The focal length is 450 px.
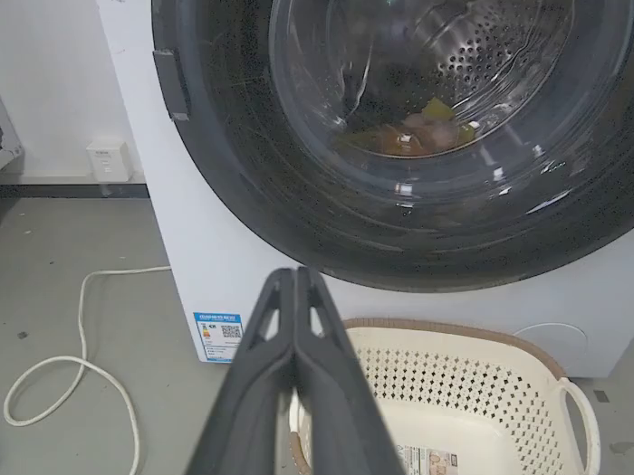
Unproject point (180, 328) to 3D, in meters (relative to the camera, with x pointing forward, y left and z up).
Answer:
(0.780, 0.244, -0.165)

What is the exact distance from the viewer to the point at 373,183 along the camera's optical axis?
1.625 feet

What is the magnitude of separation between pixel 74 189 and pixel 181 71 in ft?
3.16

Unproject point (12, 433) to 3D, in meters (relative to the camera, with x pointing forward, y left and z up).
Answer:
(0.631, 0.461, -0.298)

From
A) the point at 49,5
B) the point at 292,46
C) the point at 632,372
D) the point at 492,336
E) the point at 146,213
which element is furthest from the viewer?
the point at 146,213

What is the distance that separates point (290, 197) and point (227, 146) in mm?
81

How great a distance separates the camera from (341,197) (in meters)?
0.47

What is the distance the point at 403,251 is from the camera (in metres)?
0.47

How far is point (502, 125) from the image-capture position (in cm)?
45.2

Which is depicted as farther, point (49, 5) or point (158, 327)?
point (49, 5)

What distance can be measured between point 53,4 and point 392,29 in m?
0.85

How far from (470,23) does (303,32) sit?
0.496ft

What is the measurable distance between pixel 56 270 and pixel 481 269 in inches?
34.73

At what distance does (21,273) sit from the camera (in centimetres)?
94.5

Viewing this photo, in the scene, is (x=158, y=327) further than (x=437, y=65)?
Yes

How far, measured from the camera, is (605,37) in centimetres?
38.6

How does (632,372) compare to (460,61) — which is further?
(632,372)

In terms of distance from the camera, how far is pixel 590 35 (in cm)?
39.2

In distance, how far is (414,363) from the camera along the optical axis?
23.75 inches

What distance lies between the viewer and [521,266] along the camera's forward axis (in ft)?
1.52

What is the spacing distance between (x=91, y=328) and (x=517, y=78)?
2.562 ft

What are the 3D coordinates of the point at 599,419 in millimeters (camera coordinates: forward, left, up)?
(619, -399, -258)

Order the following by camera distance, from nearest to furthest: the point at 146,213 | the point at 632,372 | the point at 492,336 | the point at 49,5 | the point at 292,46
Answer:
the point at 292,46 → the point at 492,336 → the point at 632,372 → the point at 49,5 → the point at 146,213
